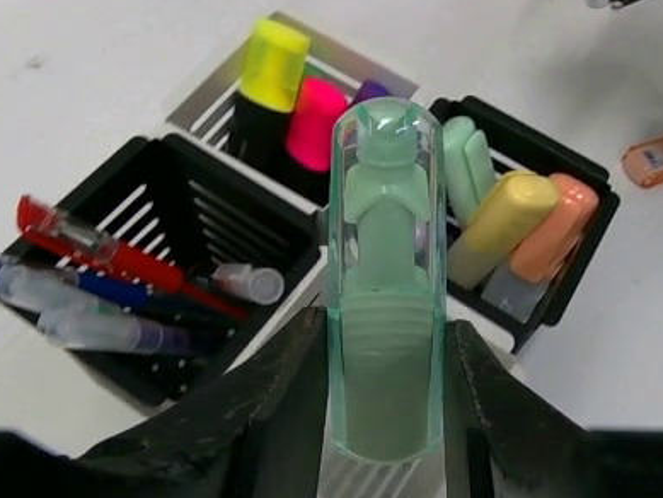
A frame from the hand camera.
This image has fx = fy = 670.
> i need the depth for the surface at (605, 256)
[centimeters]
approximately 36.3 centimeters
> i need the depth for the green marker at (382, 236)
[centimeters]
approximately 13.2 centimeters
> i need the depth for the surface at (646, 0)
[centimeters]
approximately 46.7 centimeters
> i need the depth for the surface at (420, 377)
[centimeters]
approximately 13.9 centimeters
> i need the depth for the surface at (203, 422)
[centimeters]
approximately 8.9 centimeters
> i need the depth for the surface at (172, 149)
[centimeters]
approximately 26.2 centimeters
